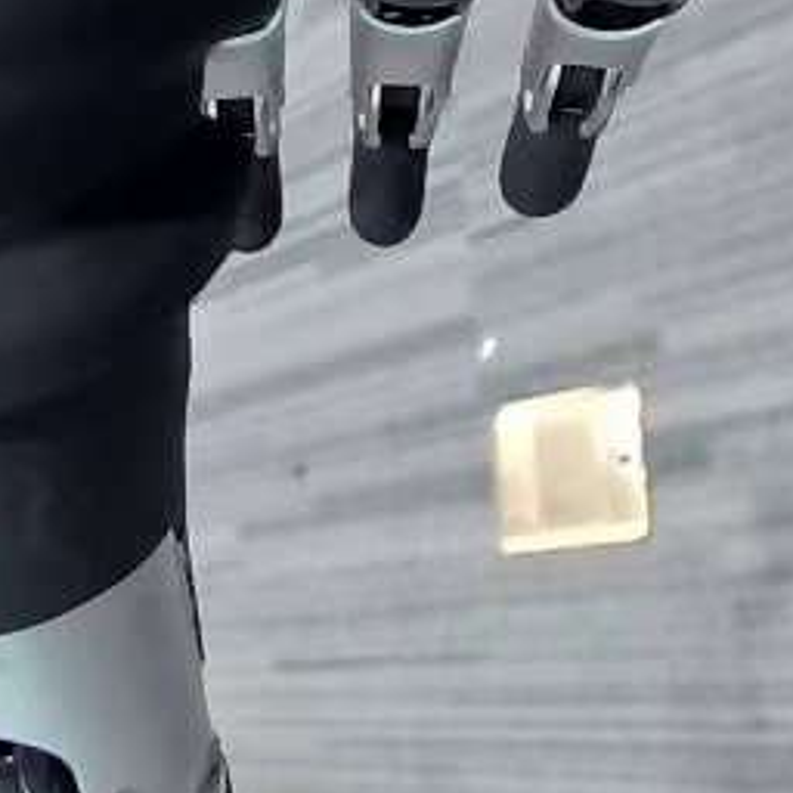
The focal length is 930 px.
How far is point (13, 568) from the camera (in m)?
0.079
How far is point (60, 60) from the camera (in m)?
0.048
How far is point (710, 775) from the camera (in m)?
0.641
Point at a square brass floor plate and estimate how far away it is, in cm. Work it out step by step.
Position in the image: (568, 444)
Edges: (564, 392), (576, 547)
Size in the image = sqrt((576 - 564)^2 + (547 - 392)^2) = 155 px
Actual size ≈ 12.1 cm
Depth = focal length * actual size / size in the image = 930 * 12.1 / 155 = 72.6 cm
